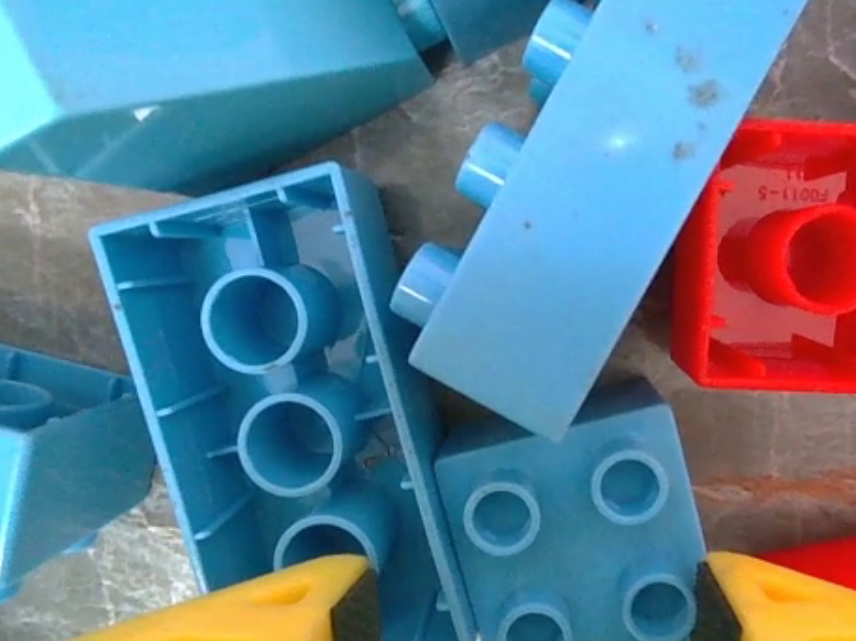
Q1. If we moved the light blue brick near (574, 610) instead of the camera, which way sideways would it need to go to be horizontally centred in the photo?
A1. left

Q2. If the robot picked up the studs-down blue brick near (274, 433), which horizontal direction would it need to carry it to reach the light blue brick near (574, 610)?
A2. right

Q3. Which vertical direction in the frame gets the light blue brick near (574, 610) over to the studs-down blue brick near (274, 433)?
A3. up

